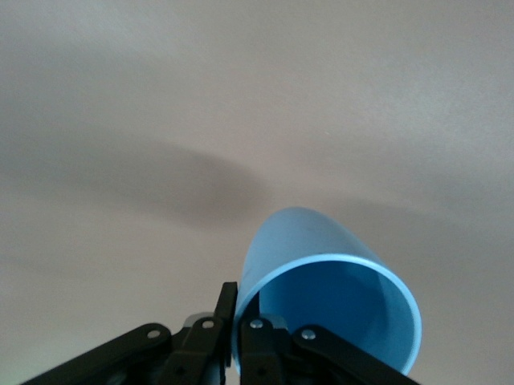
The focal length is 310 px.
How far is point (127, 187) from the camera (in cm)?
30.7
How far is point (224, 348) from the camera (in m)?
0.121
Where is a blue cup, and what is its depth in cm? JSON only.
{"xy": [313, 274], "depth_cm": 21.7}
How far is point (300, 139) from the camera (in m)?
0.290
